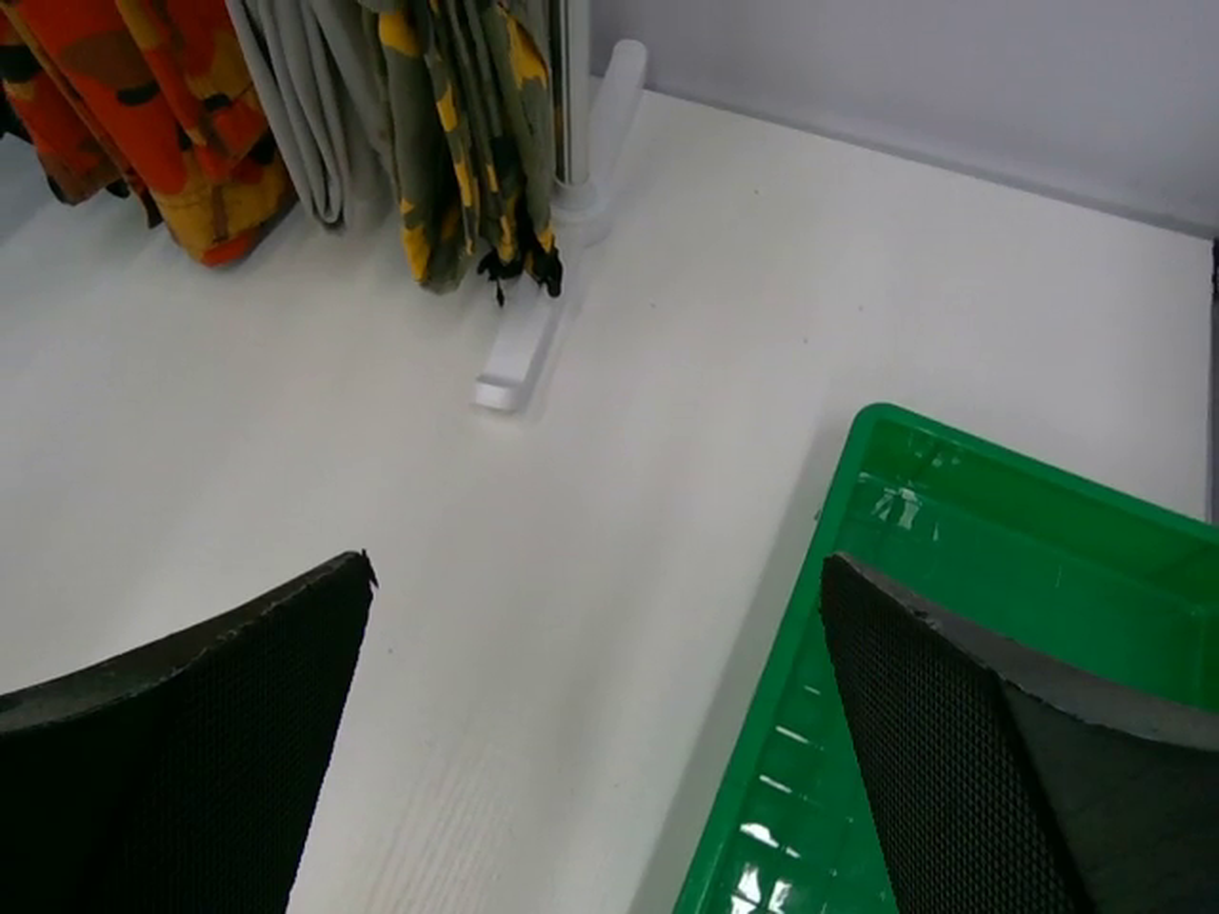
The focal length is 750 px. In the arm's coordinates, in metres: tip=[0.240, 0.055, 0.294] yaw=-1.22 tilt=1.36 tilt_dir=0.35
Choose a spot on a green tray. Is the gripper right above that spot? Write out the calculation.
Green tray: pixel (1094, 576)
Going straight down, the gripper lands at: (594, 750)
Error right in the image ≈ 0.300 m
Error up in the image ≈ 0.097 m
Image right, in the arm's axes = (cos(yaw), sin(yaw)) = (cos(-1.22), sin(-1.22)) = (0.344, -0.939)
Image up, in the arm's axes = (-sin(yaw), cos(yaw)) = (0.939, 0.344)
Move = error right × image right + error up × image up = 0.300 × (0.344, -0.939) + 0.097 × (0.939, 0.344) = (0.194, -0.248) m
Goal = tip + move = (0.240, 0.055) + (0.194, -0.248) = (0.434, -0.193) m
Distance to move = √(0.194² + (-0.248)²) = 0.315 m
Lined up (within 0.02 m)? 0.315 ≥ 0.02, so no
